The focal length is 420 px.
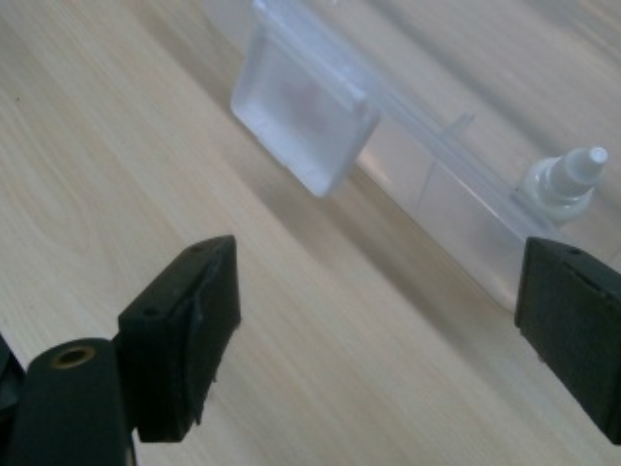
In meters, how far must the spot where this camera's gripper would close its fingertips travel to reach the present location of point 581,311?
0.05

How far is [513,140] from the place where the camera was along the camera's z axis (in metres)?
0.24

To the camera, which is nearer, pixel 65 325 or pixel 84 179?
pixel 65 325

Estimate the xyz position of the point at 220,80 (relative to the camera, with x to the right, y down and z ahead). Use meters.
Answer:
(-0.057, -0.098, 0.274)

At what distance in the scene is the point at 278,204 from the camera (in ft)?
0.82

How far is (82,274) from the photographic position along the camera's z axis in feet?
0.82

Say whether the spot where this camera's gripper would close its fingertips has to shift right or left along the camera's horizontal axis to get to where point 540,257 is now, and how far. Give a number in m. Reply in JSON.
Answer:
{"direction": "right", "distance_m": 0.034}

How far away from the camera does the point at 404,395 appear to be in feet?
0.71

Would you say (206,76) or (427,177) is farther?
(206,76)

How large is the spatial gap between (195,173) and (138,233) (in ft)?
0.16

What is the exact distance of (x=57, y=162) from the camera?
0.27 meters

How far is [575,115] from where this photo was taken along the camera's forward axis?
0.24 metres

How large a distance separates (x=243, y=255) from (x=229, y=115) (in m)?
0.09

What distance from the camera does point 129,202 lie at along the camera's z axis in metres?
0.26

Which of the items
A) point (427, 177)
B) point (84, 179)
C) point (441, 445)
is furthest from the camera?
point (84, 179)

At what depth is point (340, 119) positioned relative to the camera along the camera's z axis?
6.76 inches

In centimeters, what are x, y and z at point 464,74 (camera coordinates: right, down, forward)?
(9.7, -9.9, 25.8)

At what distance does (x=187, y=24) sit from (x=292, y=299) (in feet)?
0.65

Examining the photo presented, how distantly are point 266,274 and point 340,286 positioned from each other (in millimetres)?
42

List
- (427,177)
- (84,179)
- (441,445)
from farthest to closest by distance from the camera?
(84,179), (427,177), (441,445)

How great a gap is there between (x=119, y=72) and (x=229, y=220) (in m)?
0.13

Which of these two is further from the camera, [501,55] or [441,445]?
[501,55]

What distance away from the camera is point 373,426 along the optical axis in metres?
0.21

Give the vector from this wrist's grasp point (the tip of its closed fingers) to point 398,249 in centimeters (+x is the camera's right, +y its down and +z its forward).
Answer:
(3.3, 0.3, 12.4)

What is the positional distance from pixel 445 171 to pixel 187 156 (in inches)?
6.69

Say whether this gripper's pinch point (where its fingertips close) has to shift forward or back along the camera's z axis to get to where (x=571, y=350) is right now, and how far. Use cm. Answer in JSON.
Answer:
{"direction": "back", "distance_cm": 3.3}

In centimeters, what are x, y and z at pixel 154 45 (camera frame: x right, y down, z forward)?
(-10.3, -12.4, 28.6)
